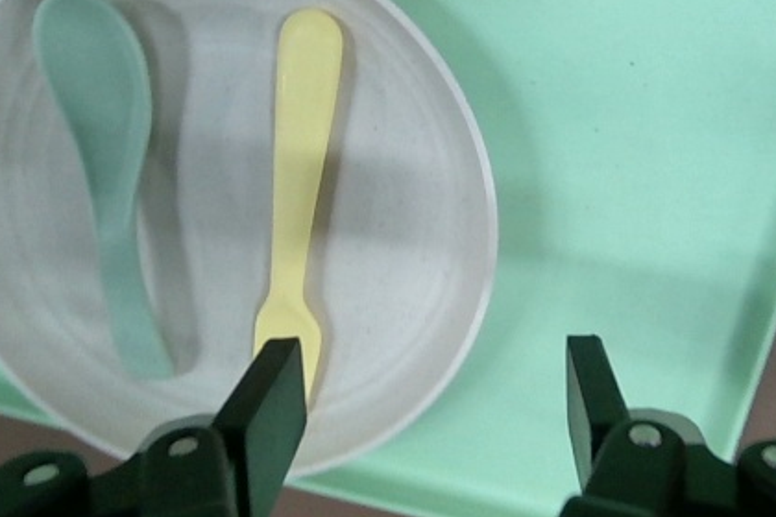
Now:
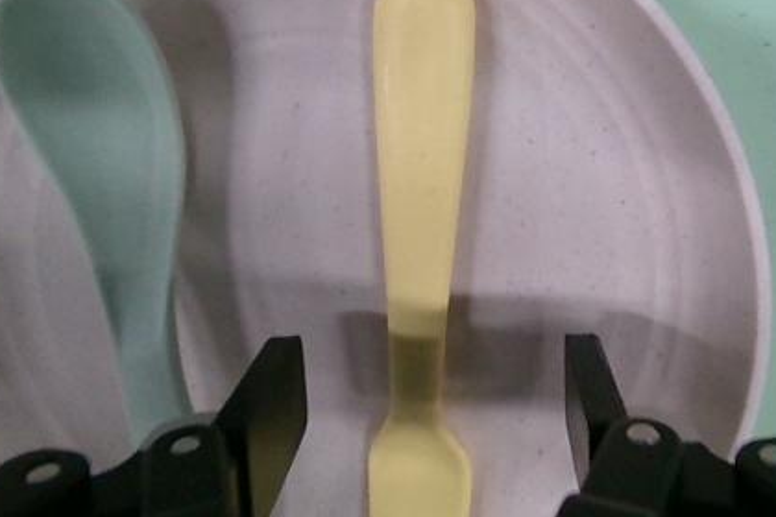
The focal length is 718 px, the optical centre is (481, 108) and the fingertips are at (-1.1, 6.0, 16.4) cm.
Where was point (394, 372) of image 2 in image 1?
[274, 268]
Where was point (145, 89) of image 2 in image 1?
[130, 72]
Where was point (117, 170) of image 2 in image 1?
[107, 119]
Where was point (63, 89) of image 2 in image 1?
[78, 68]
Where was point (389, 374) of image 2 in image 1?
[271, 268]
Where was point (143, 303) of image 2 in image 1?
[117, 206]
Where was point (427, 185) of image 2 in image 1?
[304, 152]
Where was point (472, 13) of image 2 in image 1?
[340, 46]
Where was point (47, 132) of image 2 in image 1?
[65, 94]
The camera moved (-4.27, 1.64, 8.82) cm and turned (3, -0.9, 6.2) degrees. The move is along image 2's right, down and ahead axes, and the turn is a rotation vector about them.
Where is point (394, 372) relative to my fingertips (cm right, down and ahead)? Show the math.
Same point in image 1: (274, 268)
Lens distortion: small
Corrected for the turn = (274, 268) rotated by (-3, 0.9, -6.2) degrees = (304, 328)
Shift in x = 304 − 394 = -90 px
Pixels from centre = 304 − 481 = -177 px
Depth = (focal length × move right − pixels from centre × move ahead) ÷ shift = (718 × (-4.27) − (-177) × 8.82) ÷ (-90) = (-3065.86 − (-1561.14)) ÷ (-90) = -1504.72 ÷ (-90) = 16.7 cm
Right of the camera = (x − centre x) × depth ÷ focal length = (394 − 481) × 16.7 ÷ 718 = -2.0 cm
Down from the camera = (y − centre y) × depth ÷ focal length = (372 − 108) × 16.7 ÷ 718 = 6.1 cm
Offset = (right, down, depth) − fingertips = (-2.0, 6.1, 16.7) − (-1.1, 6.0, 16.4) = (-0.9, 0.1, 0.3) cm
Between the fingers? yes
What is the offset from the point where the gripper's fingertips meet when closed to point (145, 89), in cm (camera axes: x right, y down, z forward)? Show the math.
Same point in image 1: (130, 72)
Lens distortion: small
Corrected for the turn = (130, 72) rotated by (-3, 0.9, -6.2) degrees = (144, 147)
Shift in y = 147 − 89 = 58 px
Pixels from centre = 147 − 108 = 39 px
Depth = (focal length × move down − pixels from centre × move ahead) ÷ shift = (718 × 1.64 − 39 × 8.82) ÷ 58 = (1177.52 − 343.98) ÷ 58 = 833.54 ÷ 58 = 14.4 cm
Right of the camera = (x − centre x) × depth ÷ focal length = (145 − 481) × 14.4 ÷ 718 = -6.7 cm
Down from the camera = (y − centre y) × depth ÷ focal length = (89 − 108) × 14.4 ÷ 718 = -0.4 cm
Offset = (right, down, depth) − fingertips = (-6.7, -0.4, 14.4) − (-1.1, 6.0, 16.4) = (-5.6, -6.4, -2.0) cm
Between the fingers? no
